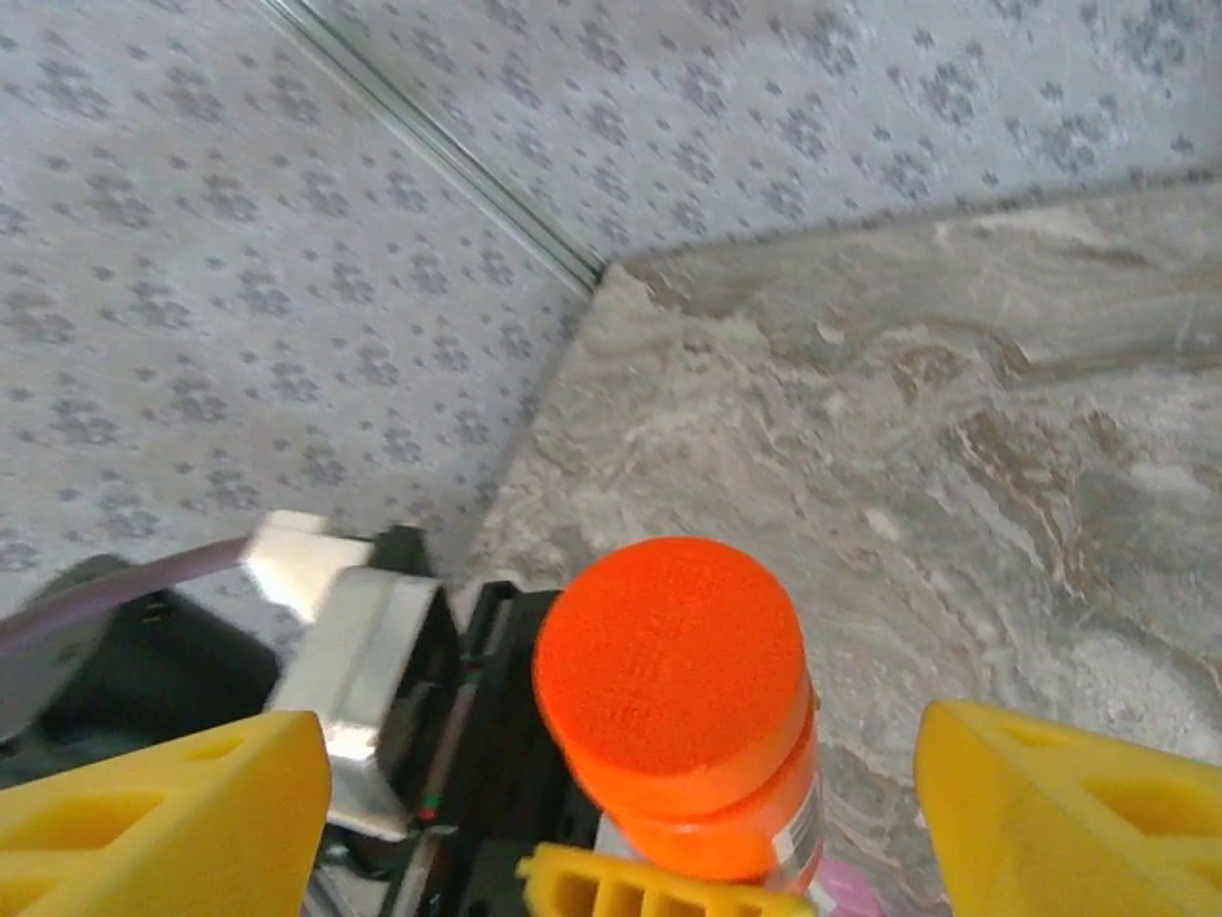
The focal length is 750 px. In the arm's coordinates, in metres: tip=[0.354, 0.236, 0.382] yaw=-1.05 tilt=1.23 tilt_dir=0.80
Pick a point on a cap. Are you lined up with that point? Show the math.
Cap: at (669, 669)
Spot straight below the gripper: below the picture
Offset right in the picture ~ -0.014 m
Offset up in the picture ~ 0.024 m
Picture right, in the arm's axes = (cos(yaw), sin(yaw)) = (cos(-1.05), sin(-1.05)) = (0.498, -0.867)
Picture up, in the arm's axes = (-sin(yaw), cos(yaw)) = (0.867, 0.498)
Move = offset right * picture right + offset up * picture up = -0.014 * (0.498, -0.867) + 0.024 * (0.867, 0.498) = (0.014, 0.024) m
Target = tip + move = (0.354, 0.236) + (0.014, 0.024) = (0.368, 0.260) m
Distance to move = sqrt(0.014**2 + 0.024**2) = 0.028 m
Lined up (within 0.02 m)? 0.028 >= 0.02, so no
